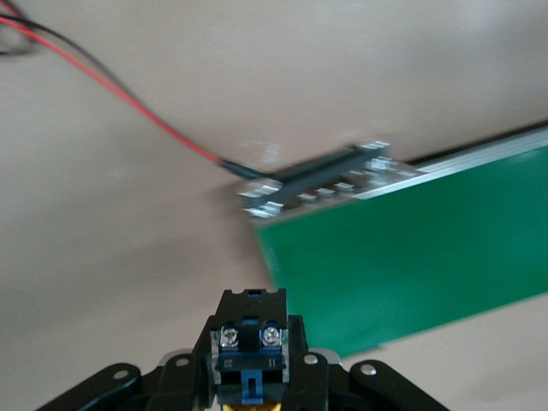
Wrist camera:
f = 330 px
**Is it pixel 421,53 or the green-capped button @ 250,360 that's farther from the camera?
(a) the green-capped button @ 250,360
(b) pixel 421,53**
b

**how far apart pixel 390,188 and pixel 226,307
(a) 6.3 inches
(b) 22.0 inches
(c) 41.0 inches
(d) 11.8 inches**
a

**How far from the green-capped button @ 250,360 is pixel 189,235?
(a) 53.8 inches
(b) 8.2 inches
(c) 28.8 inches
(d) 15.4 inches**
b

**what depth is pixel 226,307 at
(a) 5.4 inches
(b) 2.9 inches**
a

